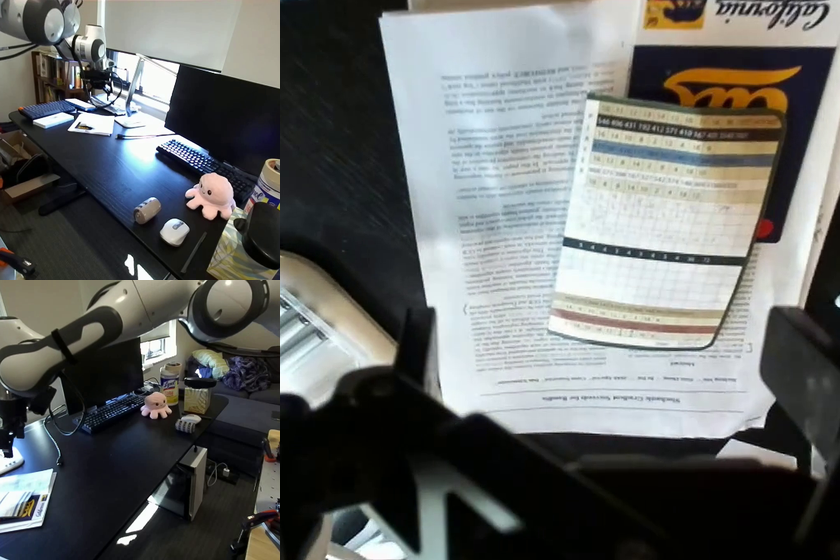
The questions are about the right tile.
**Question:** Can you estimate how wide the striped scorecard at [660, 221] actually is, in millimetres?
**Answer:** 99 millimetres.

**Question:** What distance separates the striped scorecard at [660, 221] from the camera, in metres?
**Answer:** 0.319 metres.

